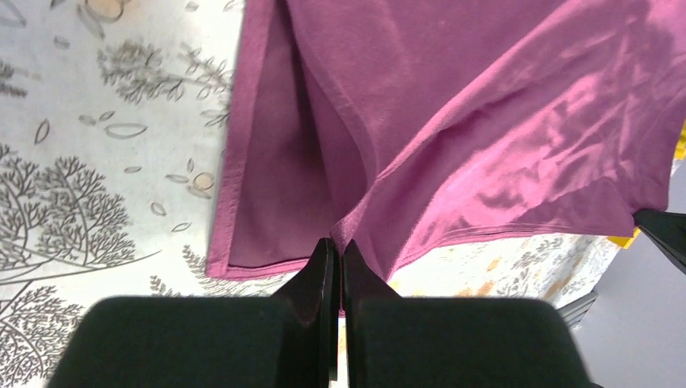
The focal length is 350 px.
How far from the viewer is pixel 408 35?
152mm

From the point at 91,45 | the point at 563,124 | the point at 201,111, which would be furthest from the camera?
the point at 563,124

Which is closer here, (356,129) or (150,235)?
(150,235)

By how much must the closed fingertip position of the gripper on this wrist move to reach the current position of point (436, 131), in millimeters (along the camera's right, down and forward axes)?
(52, -55, 39)

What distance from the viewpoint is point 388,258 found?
21.5cm

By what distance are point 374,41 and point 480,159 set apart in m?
0.11

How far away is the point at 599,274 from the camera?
2.053 ft

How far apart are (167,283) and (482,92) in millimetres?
184

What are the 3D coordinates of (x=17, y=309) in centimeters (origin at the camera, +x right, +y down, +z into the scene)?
(-11.4, 3.9, 12.0)

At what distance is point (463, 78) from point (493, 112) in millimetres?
40

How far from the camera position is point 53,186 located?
108 mm

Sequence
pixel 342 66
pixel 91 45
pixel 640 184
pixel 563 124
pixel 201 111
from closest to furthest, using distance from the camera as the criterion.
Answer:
pixel 91 45
pixel 201 111
pixel 342 66
pixel 563 124
pixel 640 184

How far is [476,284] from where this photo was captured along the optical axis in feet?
1.10

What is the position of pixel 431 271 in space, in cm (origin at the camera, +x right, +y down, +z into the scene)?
(6.8, 5.7, 27.0)

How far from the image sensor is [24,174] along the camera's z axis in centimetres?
10.2

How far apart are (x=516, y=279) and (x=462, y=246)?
162 millimetres

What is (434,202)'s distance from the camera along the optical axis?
0.21 m

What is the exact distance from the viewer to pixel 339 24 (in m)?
0.13

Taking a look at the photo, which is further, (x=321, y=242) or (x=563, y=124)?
(x=563, y=124)

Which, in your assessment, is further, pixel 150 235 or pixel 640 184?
pixel 640 184

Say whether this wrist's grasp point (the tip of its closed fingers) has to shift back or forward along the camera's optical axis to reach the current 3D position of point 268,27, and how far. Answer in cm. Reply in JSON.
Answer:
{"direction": "back", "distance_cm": 2.9}

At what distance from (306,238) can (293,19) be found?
102 mm

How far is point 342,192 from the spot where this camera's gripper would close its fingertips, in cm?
2.9

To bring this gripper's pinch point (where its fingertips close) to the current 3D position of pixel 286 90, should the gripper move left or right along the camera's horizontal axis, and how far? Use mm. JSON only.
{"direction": "left", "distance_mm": 20}

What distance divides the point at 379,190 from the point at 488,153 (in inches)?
2.99

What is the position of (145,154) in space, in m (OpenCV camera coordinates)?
(-0.068, -0.015, 0.118)

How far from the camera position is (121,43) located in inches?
3.95
